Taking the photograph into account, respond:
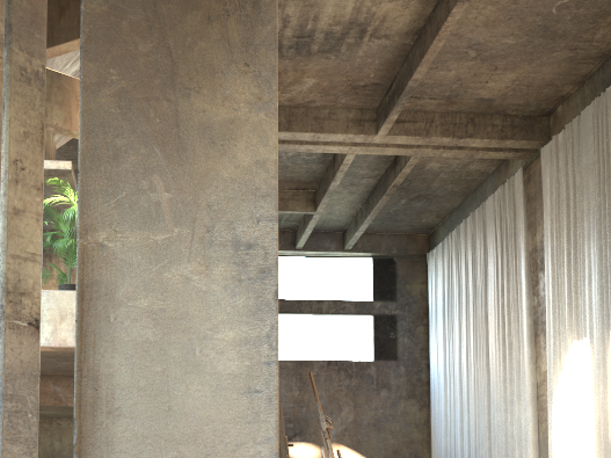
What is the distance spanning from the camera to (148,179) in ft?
18.6

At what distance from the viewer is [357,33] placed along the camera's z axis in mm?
18222

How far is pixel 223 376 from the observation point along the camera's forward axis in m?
5.43

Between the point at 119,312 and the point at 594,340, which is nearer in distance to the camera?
the point at 119,312

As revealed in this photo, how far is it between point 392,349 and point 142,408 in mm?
24998

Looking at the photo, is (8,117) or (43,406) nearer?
(8,117)

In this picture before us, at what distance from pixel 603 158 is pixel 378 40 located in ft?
14.8

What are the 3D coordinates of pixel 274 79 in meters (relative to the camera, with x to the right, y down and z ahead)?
(-0.18, -0.82, 5.93)

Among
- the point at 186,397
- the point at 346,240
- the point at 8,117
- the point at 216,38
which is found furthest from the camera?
the point at 346,240

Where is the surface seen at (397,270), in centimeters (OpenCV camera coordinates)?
(271, 126, 3062)

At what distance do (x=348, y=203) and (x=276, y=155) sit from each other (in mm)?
21842

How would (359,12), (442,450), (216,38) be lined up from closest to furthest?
(216,38)
(359,12)
(442,450)

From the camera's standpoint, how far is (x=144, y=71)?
5827mm

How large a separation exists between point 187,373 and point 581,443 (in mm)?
14883

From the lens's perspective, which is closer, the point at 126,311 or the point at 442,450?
the point at 126,311

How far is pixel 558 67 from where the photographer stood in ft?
64.7

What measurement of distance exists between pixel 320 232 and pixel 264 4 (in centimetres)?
2424

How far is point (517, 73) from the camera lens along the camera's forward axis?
65.4 ft

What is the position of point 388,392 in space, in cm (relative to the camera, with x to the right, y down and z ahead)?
(245, 475, 2960)

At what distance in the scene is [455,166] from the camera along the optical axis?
24.9 metres

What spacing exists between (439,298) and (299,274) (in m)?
30.6

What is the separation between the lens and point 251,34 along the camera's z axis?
19.6ft

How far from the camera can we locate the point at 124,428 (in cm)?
528
